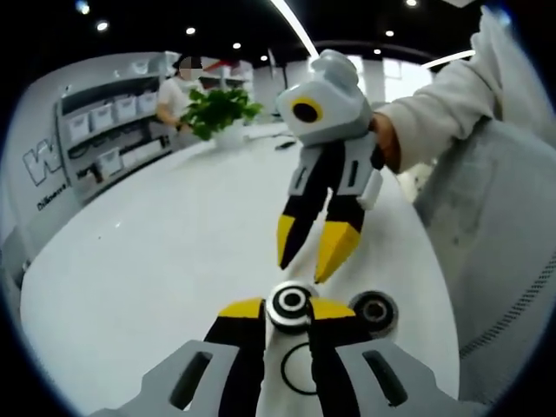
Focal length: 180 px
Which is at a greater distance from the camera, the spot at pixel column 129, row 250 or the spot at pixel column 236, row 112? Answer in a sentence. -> It would be the spot at pixel column 236, row 112.
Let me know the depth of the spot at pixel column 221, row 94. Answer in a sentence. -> That's 602 mm.
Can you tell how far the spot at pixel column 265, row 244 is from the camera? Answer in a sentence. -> The camera is 215 mm from the spot at pixel column 265, row 244.
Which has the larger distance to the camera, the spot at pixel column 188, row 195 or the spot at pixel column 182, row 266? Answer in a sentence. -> That's the spot at pixel column 188, row 195.
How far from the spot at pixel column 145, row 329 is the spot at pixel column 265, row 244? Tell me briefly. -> 170 mm or so.
